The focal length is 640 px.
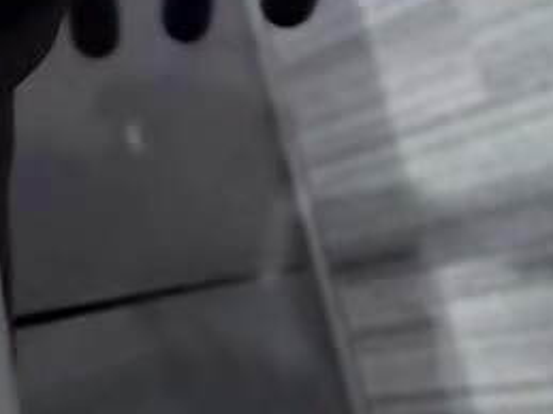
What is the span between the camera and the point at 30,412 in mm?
249

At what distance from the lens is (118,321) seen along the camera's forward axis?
0.978ft

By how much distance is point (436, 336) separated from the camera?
2.181 feet

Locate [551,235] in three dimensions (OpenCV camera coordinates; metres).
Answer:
(0.240, 0.021, 0.605)

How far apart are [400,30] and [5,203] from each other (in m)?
0.63

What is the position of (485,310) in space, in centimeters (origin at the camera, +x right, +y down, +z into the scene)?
(19.2, 9.2, 64.0)

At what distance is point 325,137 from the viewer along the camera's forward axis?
28.07 inches

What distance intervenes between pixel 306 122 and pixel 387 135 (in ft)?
0.32

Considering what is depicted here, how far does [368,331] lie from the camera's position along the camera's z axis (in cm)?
70.1

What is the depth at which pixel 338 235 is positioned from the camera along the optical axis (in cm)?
71.2

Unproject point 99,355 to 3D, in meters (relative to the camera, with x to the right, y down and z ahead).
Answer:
(-0.078, 0.064, 0.285)

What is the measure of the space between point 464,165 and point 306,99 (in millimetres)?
186

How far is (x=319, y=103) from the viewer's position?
2.347 ft

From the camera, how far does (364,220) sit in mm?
697

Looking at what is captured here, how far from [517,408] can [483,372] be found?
0.04m

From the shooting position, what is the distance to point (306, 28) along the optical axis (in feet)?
2.35
